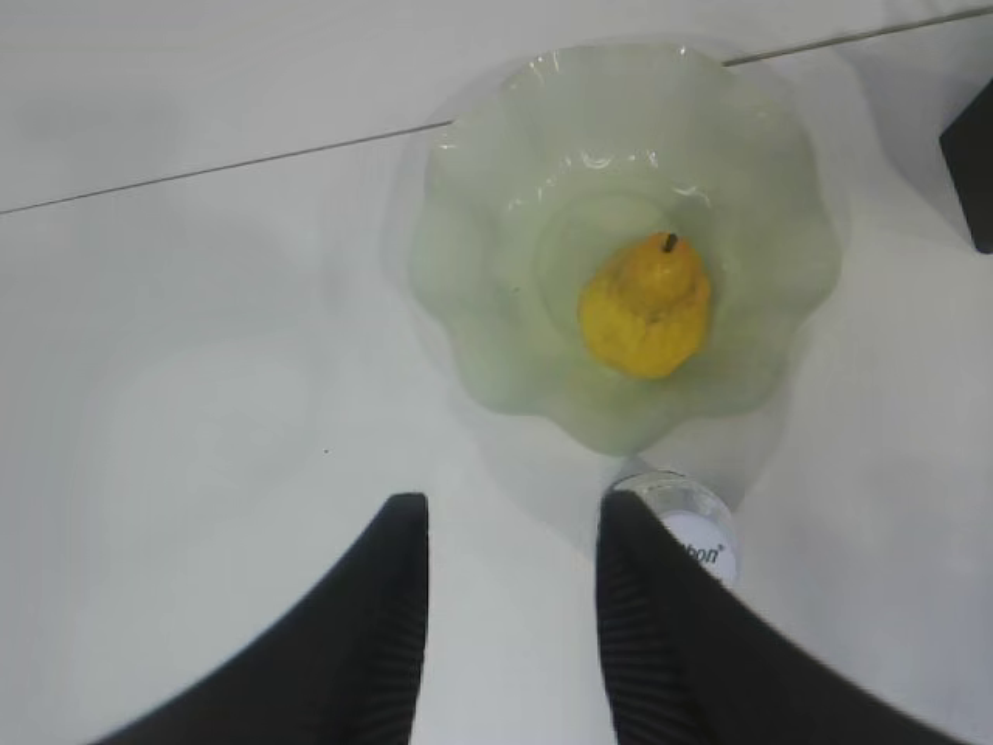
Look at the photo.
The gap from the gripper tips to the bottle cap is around 13.8 cm.
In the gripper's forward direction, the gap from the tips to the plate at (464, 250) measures 31.7 cm.
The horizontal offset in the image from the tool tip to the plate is 2.2 cm to the left.
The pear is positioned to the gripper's right.
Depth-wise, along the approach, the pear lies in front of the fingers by 25.0 cm.
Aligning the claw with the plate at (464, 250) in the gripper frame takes 2.2 cm to the left and 3.0 cm down.
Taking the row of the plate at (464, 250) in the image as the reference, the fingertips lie below it.
